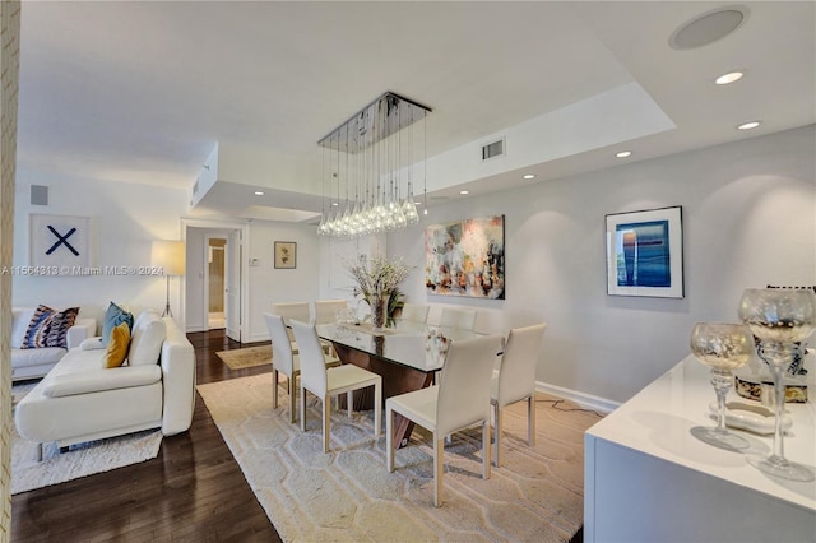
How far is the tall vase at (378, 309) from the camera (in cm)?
338.7
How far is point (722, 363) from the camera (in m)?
1.002
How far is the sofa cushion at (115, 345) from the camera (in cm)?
279.3
